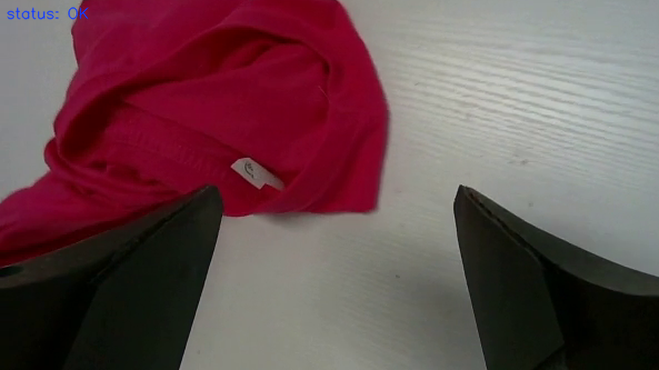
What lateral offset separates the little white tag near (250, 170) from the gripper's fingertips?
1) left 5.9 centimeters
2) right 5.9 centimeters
1
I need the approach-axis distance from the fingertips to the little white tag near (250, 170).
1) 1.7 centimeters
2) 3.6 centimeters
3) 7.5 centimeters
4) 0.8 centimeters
3
